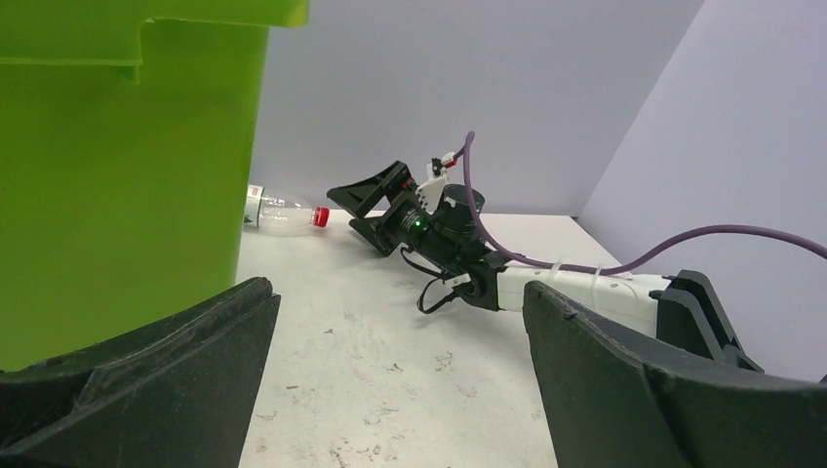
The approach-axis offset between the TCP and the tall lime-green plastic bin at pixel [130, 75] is 95 mm.
